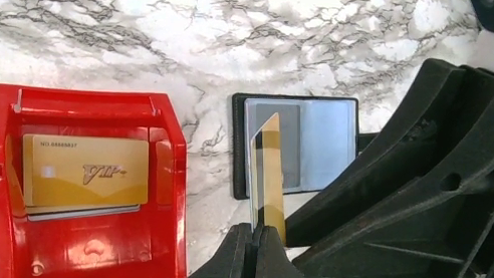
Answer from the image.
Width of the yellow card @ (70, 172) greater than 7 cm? no
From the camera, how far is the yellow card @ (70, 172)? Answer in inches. 12.1 in
